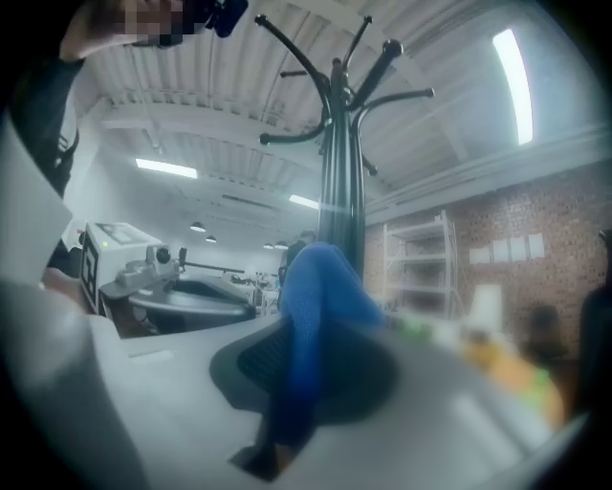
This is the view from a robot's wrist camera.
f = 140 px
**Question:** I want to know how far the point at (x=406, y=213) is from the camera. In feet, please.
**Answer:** Looks like 8.3 ft.

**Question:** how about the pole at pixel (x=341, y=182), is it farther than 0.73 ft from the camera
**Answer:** No

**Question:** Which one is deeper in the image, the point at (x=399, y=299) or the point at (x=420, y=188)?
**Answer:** I'd go with the point at (x=399, y=299).

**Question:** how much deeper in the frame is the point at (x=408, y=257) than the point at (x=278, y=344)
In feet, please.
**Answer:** 5.8 ft.

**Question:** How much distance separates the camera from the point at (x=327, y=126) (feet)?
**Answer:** Looks like 0.6 ft.

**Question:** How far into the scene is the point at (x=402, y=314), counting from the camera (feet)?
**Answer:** Roughly 5.9 ft.

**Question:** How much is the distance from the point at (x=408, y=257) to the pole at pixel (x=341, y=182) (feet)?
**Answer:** roughly 7.2 ft

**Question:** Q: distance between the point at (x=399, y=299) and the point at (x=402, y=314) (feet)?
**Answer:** roughly 2.1 ft

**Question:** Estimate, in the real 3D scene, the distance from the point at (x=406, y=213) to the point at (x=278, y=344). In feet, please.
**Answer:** roughly 10.5 ft

